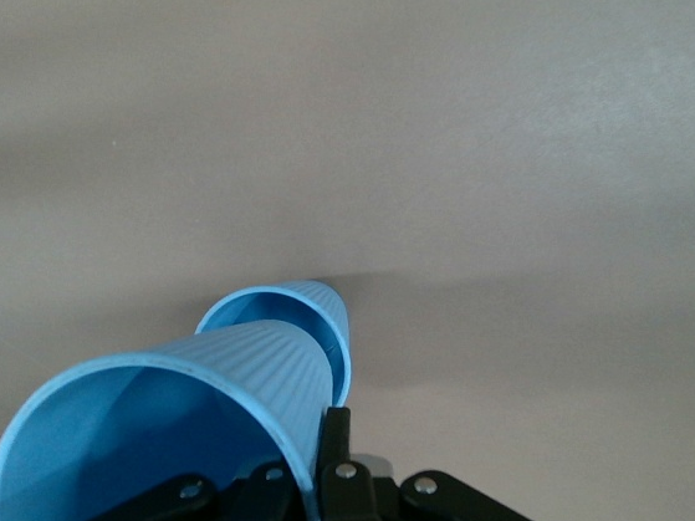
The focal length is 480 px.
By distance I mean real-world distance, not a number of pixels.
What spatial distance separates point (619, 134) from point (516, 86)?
73 mm

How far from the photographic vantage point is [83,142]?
34.6 cm

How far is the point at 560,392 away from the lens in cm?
33.0

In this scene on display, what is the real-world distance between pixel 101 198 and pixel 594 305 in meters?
0.355

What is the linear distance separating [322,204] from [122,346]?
7.41 inches

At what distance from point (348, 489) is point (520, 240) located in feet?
0.814

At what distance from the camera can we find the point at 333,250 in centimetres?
33.6

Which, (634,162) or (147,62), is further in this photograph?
(147,62)

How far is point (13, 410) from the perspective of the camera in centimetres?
38.8

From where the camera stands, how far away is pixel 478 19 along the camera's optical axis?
0.999ft

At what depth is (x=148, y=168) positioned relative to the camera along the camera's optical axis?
0.343 metres

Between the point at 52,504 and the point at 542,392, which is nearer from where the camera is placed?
the point at 52,504

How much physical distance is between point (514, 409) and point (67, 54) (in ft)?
1.321

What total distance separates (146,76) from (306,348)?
0.802 ft

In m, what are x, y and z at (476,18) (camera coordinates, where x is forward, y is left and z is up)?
(0.304, -0.083, 0.155)

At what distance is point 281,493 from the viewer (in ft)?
0.359

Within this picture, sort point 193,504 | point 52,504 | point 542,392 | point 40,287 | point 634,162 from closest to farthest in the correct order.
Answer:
point 193,504 < point 52,504 < point 634,162 < point 542,392 < point 40,287

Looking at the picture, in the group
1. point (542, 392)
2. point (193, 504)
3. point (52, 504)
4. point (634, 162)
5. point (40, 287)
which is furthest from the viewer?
point (40, 287)

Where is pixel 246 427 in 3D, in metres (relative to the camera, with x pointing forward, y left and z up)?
(0.209, 0.044, -0.072)

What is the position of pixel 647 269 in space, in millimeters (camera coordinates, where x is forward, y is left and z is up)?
(312, -198, -6)

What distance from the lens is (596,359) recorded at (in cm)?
32.4

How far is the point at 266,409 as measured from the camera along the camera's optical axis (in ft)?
0.374

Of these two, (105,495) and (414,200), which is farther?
(414,200)
